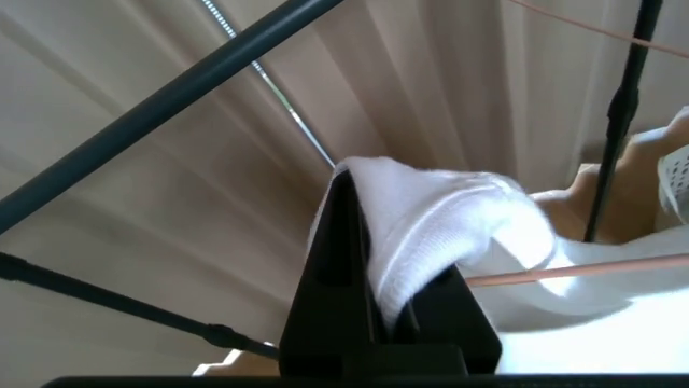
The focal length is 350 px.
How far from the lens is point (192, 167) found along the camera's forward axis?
0.69 meters

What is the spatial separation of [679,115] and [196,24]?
1.23 metres

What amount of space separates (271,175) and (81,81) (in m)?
0.36

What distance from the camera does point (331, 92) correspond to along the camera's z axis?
0.65m

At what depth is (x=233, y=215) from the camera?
2.642 feet

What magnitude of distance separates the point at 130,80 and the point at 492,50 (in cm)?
64.8

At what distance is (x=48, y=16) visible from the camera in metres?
0.48

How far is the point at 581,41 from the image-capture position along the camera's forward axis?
70.5 cm

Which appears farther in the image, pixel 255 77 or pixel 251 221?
pixel 251 221

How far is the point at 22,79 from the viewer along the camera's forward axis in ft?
1.74

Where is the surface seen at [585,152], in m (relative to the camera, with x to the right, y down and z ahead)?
(0.704, -0.118, 1.000)

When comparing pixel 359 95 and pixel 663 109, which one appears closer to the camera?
pixel 359 95

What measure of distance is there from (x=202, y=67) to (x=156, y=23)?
0.32 meters

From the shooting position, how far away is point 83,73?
54.1cm

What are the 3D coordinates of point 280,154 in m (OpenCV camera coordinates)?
(-0.125, -0.080, 0.722)

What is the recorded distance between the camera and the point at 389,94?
2.255 ft

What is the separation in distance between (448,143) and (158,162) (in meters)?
0.63

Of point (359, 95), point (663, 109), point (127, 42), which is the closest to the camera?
point (127, 42)

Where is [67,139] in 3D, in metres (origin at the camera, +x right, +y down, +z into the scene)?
(-0.483, -0.095, 0.614)

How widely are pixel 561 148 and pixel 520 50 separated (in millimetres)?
392

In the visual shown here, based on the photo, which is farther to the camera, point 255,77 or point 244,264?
point 244,264

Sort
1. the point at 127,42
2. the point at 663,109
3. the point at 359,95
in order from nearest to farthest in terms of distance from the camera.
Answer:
the point at 127,42 → the point at 359,95 → the point at 663,109

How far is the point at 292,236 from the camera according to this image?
912 millimetres
